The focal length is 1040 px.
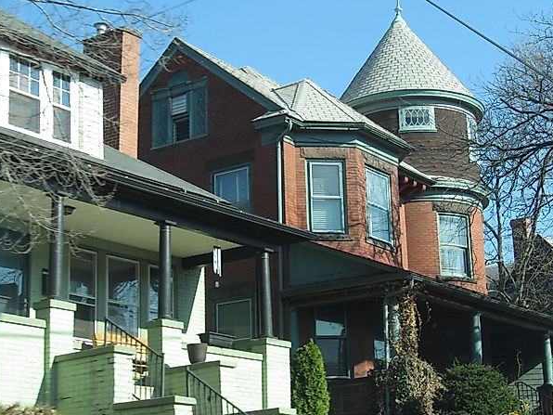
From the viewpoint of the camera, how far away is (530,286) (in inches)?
1409

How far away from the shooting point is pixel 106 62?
2092cm

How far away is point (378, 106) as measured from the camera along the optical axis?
31.8 m

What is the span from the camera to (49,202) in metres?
17.5

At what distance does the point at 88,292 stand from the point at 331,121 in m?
9.36

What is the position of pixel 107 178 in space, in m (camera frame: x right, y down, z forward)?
(-2.71, -0.46, 16.68)

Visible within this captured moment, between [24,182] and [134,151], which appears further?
[134,151]

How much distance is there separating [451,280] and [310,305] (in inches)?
276

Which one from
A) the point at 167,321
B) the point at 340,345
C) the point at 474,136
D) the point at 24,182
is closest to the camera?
the point at 24,182

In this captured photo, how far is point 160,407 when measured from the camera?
14177 millimetres

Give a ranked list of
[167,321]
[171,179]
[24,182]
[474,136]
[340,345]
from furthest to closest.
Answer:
1. [474,136]
2. [340,345]
3. [171,179]
4. [167,321]
5. [24,182]

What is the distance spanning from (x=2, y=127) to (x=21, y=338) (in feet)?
13.1

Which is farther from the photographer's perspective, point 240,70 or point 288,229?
point 240,70

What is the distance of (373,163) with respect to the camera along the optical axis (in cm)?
2763

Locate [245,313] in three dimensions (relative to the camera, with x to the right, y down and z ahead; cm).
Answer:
(-76, 257, 2542)

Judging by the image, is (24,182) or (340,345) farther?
(340,345)

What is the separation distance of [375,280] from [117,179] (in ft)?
25.2

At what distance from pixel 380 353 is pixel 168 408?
12.4m

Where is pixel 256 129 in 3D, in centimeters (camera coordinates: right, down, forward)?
(-52, -201, 2689)

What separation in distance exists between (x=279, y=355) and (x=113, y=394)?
5.07m

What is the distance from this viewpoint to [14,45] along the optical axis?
17.7 m

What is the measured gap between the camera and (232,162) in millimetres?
27334

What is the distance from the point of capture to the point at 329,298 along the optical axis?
78.8 ft
